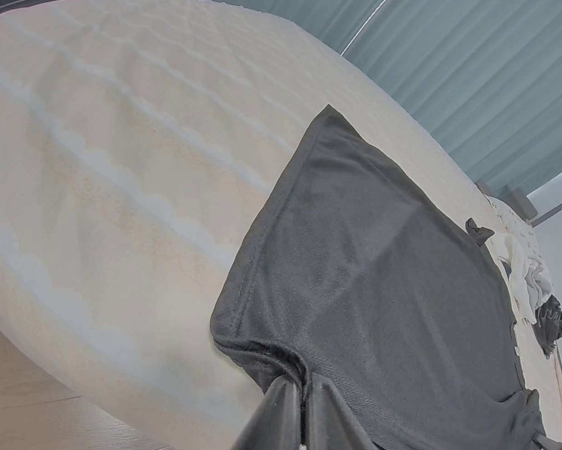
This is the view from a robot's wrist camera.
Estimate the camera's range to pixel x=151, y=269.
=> ~11.7 cm
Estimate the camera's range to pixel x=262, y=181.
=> ~20.1 cm
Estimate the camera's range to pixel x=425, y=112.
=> ~138.3 cm
